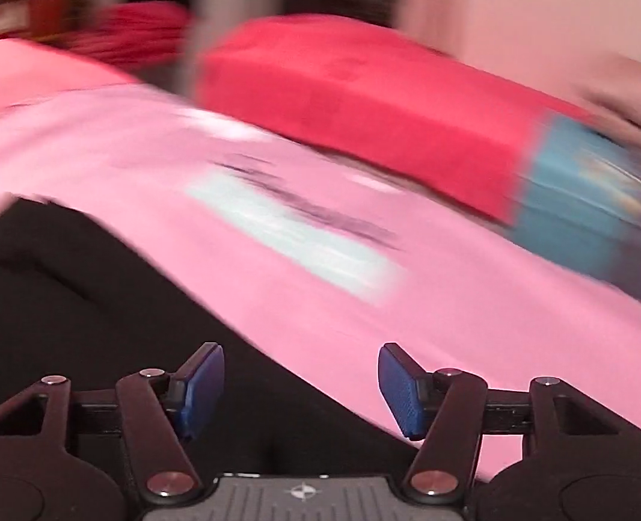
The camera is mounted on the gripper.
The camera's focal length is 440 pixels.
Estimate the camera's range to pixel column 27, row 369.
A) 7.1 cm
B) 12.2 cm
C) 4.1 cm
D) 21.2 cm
D
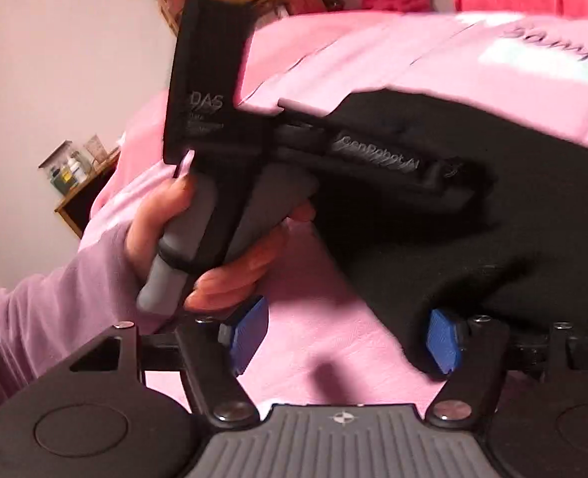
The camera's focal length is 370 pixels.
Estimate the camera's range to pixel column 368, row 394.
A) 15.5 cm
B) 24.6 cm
A
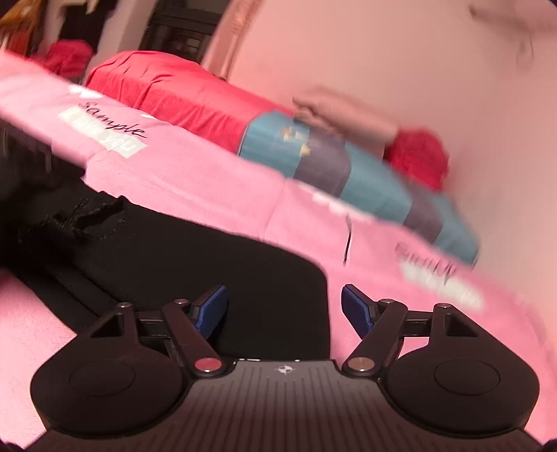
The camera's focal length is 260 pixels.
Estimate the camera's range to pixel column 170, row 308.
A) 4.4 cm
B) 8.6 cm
B
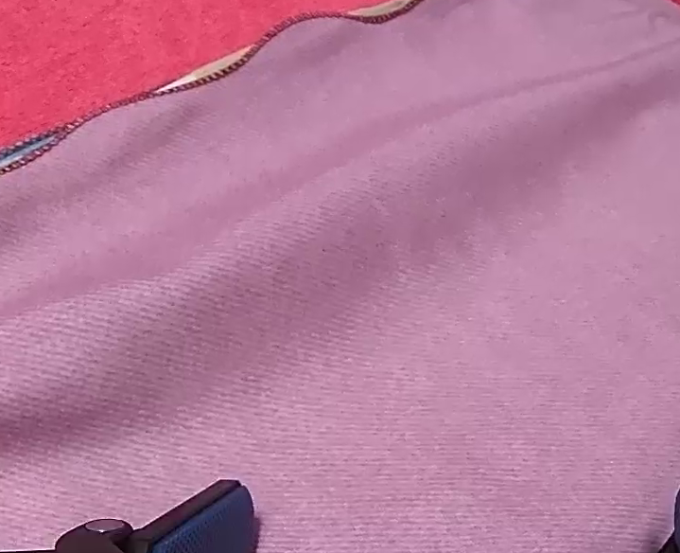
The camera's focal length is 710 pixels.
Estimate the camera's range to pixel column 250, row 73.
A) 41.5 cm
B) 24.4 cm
B
